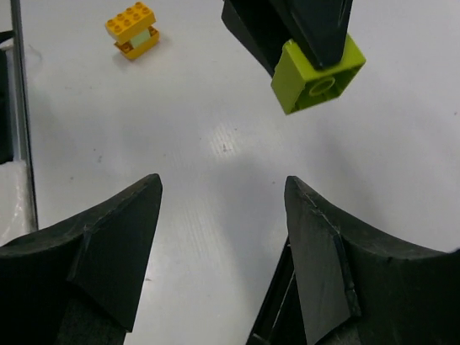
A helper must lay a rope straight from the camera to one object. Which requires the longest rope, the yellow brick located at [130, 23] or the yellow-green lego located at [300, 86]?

the yellow brick

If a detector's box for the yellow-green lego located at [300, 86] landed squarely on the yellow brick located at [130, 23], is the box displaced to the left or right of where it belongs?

left

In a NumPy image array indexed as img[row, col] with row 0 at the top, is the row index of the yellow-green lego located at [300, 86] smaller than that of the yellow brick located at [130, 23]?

no

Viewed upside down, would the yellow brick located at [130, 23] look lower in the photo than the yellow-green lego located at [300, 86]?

yes

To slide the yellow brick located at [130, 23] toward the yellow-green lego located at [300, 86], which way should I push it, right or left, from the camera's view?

right

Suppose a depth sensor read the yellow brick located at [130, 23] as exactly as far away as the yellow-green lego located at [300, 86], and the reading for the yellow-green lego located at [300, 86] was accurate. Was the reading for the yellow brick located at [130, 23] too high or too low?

too low

